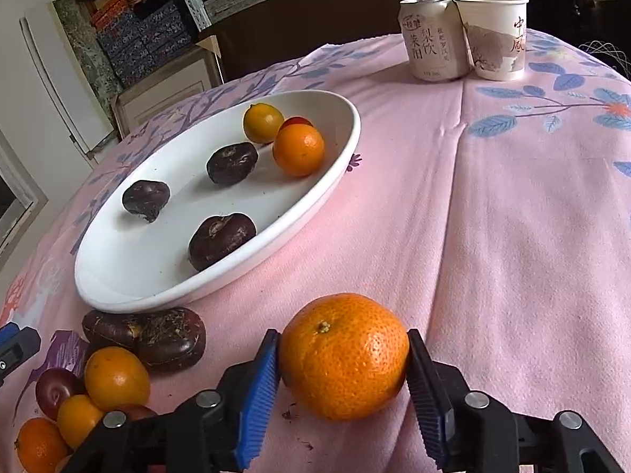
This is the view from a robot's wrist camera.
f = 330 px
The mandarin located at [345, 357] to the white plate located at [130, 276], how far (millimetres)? Close to 198 millimetres.
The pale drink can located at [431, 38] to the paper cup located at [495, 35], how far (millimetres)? Close to 63 millimetres.
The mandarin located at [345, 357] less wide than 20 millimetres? No
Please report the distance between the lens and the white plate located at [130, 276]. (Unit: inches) Depth: 8 inches.
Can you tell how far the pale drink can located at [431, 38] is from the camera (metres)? 0.26 metres from the camera.
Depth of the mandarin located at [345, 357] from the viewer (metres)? It's 0.09 metres away.
